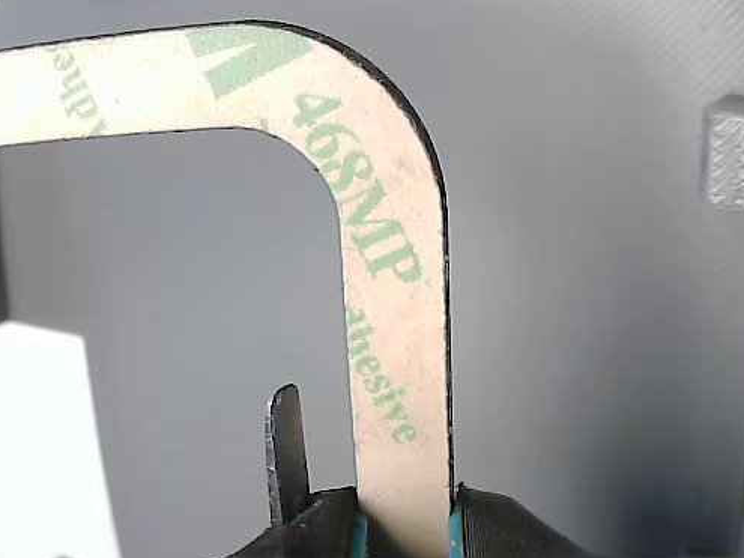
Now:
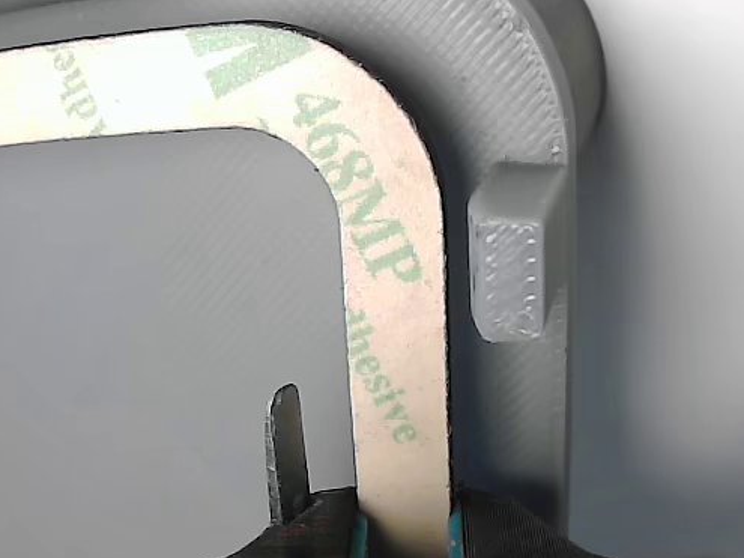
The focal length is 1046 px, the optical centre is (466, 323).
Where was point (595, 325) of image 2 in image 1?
out of view
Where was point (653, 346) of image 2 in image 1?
out of view
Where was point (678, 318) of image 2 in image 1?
out of view
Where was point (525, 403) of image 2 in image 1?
[733, 296]
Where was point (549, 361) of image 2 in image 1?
out of view
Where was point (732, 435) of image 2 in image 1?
out of view
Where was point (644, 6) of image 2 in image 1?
out of view
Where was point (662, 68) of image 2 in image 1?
out of view
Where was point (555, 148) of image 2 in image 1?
out of view
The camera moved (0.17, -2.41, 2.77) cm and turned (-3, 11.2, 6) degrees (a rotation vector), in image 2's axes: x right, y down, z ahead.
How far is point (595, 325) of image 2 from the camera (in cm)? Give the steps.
In image 1: out of view, so can't triangulate
Estimated depth ≈ 17.6 cm
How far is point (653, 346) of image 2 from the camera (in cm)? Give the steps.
In image 1: out of view, so can't triangulate
Estimated depth ≈ 17.5 cm
